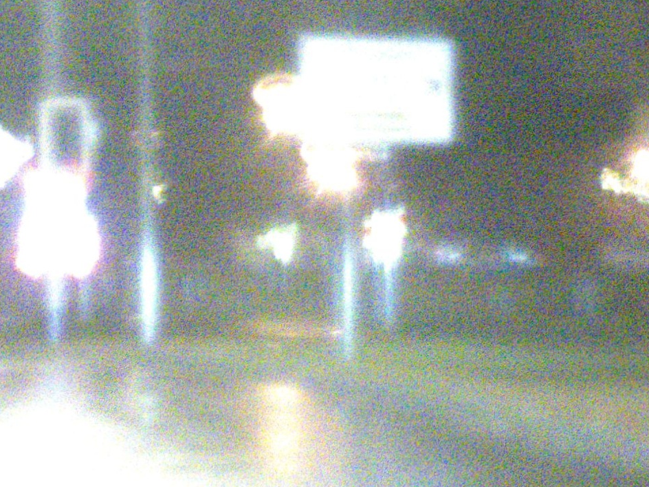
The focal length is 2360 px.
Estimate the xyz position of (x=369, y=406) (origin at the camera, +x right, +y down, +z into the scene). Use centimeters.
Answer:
(40, 143, 2085)

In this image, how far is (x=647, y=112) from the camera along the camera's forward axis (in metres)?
24.7

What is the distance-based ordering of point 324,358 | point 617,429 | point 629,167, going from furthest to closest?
1. point 324,358
2. point 629,167
3. point 617,429

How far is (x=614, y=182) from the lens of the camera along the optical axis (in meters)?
24.5

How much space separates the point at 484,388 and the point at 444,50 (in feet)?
14.7

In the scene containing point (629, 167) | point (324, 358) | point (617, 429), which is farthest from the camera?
point (324, 358)

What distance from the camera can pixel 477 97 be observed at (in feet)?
81.3

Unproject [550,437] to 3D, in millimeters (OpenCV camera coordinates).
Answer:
(1659, 1419, 17340)

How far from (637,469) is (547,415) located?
3.30 metres

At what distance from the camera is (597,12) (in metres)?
24.7

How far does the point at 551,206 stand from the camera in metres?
24.7

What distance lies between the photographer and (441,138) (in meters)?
24.8

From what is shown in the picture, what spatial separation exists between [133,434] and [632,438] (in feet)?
51.0

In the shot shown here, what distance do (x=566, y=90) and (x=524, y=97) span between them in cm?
45

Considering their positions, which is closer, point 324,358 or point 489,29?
point 489,29

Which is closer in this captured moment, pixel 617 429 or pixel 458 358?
pixel 617 429

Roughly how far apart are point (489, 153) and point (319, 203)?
1.95 meters

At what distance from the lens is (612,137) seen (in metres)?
24.7

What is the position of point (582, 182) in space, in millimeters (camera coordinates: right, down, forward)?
(2689, -627, 24533)

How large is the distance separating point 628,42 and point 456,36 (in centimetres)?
180

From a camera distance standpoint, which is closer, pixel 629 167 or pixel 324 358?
pixel 629 167

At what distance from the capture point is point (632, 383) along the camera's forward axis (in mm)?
22809

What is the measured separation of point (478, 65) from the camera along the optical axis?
975 inches
